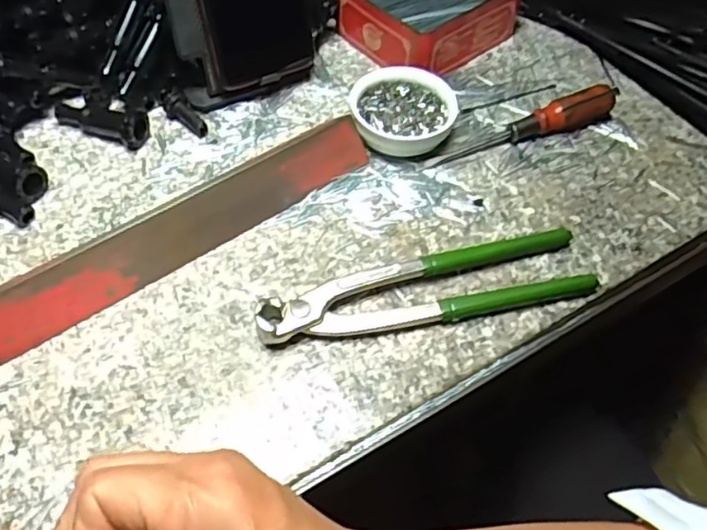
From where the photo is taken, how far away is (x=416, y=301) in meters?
0.39

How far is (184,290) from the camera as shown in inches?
14.97

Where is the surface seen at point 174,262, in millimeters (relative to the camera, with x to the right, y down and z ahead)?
(-109, -2, 388)

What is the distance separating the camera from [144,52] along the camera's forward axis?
458mm

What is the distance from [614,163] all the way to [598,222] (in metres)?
0.06

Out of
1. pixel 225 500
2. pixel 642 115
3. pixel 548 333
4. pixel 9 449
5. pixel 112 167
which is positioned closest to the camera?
pixel 225 500

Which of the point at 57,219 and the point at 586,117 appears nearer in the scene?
the point at 57,219

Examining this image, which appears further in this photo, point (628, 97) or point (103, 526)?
point (628, 97)

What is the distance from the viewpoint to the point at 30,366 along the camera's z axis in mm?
345

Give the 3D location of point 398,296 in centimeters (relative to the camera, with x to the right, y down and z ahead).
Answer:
(2.7, 1.9, 38.7)

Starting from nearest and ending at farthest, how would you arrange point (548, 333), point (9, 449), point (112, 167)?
point (9, 449) → point (548, 333) → point (112, 167)

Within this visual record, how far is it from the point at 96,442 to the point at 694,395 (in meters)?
0.60

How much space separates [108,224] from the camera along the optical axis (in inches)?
16.02

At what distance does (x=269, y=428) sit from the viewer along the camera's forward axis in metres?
0.33

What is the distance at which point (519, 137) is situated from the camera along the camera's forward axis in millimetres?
466

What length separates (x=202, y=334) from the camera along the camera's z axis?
36.4 cm

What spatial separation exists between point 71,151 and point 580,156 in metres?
0.36

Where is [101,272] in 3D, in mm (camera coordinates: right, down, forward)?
(-146, 5, 366)

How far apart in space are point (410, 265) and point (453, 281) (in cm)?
3.1

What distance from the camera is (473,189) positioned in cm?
44.1

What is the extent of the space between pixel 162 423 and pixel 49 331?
3.44 inches

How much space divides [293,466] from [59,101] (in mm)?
324

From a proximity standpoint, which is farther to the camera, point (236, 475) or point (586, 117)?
point (586, 117)
